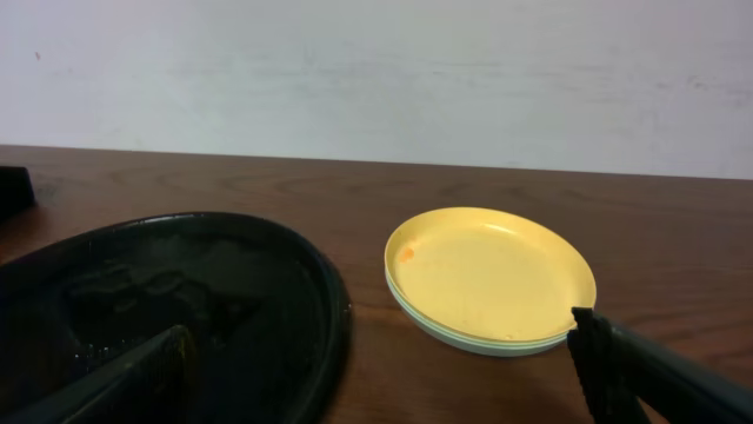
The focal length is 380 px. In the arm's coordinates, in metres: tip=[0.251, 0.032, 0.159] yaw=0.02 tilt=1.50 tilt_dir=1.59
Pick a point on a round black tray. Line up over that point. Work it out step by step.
Round black tray: pixel (235, 293)
Where the gripper would land: below the picture
Gap right in the picture ≈ -0.133 m
Gap up in the picture ≈ 0.208 m
Picture right, in the arm's axes = (cos(yaw), sin(yaw)) = (cos(0.02), sin(0.02)) = (1.000, 0.020)
Picture up, in the arm's axes = (-sin(yaw), cos(yaw)) = (-0.020, 1.000)
Move = gap right × picture right + gap up × picture up = -0.133 × (1.000, 0.020) + 0.208 × (-0.020, 1.000) = (-0.137, 0.205) m
Target = tip + move = (0.251, 0.032) + (-0.137, 0.205) = (0.114, 0.237) m
Distance to move = √((-0.137)² + 0.205²) = 0.247 m
Already lined up (within 0.02 m)? 0.247 ≥ 0.02, so no
